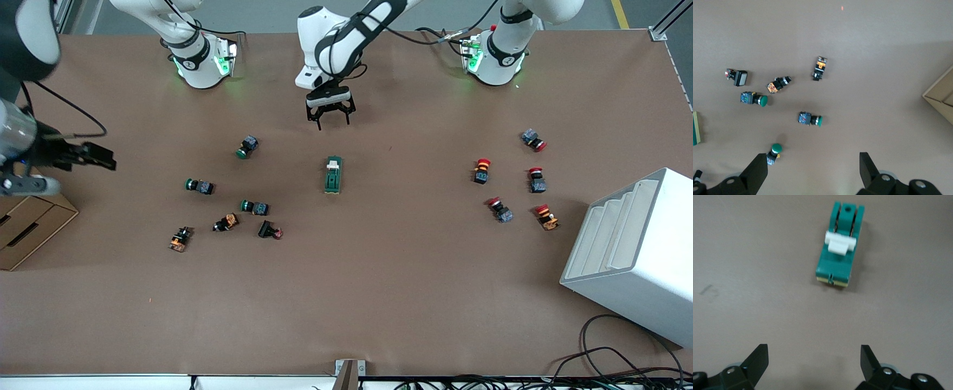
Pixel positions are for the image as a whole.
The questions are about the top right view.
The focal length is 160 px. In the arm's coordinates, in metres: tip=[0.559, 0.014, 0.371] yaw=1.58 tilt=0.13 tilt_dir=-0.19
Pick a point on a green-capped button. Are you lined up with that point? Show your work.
Green-capped button: pixel (775, 151)
Where the gripper would land: (822, 89)
Error right in the image ≈ -0.168 m
Error up in the image ≈ -0.213 m
Image right, in the arm's axes = (cos(yaw), sin(yaw)) = (cos(1.58), sin(1.58)) = (-0.009, 1.000)
Image up, in the arm's axes = (-sin(yaw), cos(yaw)) = (-1.000, -0.009)
Move = error right * image right + error up * image up = -0.168 * (-0.009, 1.000) + (-0.213) * (-1.000, -0.009) = (0.215, -0.166) m
Target = tip + move = (0.559, 0.014) + (0.215, -0.166) = (0.774, -0.152) m
Length of the move = sqrt(0.215^2 + (-0.166)^2) = 0.272 m
Lined up (within 0.02 m)? 0.272 >= 0.02, so no
